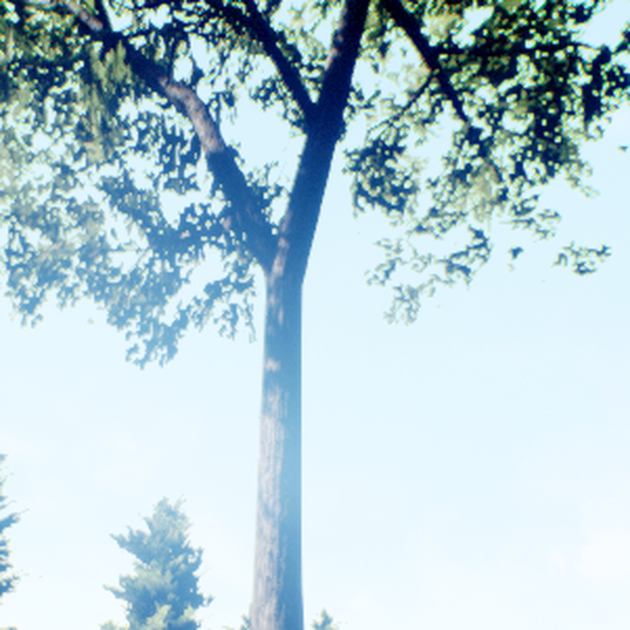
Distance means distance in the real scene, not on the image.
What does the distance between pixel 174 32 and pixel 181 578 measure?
67.4 ft

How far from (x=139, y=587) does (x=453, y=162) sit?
19137 mm

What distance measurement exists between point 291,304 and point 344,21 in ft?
15.1

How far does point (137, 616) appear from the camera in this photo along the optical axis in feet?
77.7

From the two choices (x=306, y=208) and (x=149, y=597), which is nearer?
(x=306, y=208)

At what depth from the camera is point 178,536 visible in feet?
87.3

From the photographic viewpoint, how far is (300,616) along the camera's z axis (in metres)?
6.84

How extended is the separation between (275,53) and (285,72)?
0.27m

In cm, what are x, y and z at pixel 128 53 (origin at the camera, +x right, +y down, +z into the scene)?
(-336, -442, 1248)

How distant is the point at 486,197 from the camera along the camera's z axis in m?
18.6

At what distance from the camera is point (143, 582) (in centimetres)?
2427

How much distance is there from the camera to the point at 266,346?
346 inches

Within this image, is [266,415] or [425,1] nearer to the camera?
[266,415]

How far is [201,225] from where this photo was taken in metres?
11.9

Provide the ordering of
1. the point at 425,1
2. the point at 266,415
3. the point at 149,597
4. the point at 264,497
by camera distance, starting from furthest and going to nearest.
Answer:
the point at 149,597 > the point at 425,1 > the point at 266,415 > the point at 264,497

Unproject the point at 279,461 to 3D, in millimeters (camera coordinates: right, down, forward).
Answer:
(-436, 1730, 7680)

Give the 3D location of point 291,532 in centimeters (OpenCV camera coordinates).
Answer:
(-27, 245, 724)

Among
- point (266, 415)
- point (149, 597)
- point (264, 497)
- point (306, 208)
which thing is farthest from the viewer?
point (149, 597)

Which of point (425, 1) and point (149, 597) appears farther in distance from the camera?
point (149, 597)

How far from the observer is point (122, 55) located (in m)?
12.0

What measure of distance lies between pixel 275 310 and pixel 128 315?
336cm

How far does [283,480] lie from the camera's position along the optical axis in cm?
756

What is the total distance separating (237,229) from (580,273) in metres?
8.09
